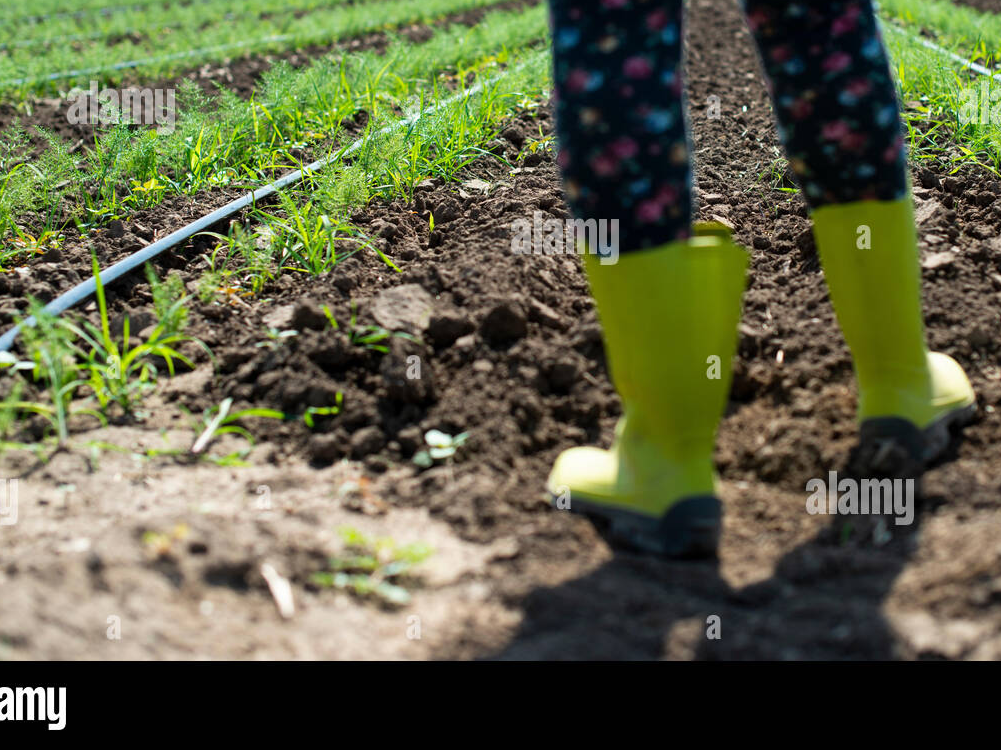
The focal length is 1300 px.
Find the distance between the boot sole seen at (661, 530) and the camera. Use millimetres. I'd say 1252 millimetres.
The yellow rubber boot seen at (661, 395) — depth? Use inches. I'd estimate 48.2 inches.
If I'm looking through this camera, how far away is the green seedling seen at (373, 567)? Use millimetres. That's 1232 millimetres.
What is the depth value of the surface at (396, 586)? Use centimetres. 121.4 centimetres from the camera.
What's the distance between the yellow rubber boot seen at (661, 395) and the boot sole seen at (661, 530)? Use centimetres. roughly 13.5 centimetres
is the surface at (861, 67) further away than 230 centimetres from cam No.
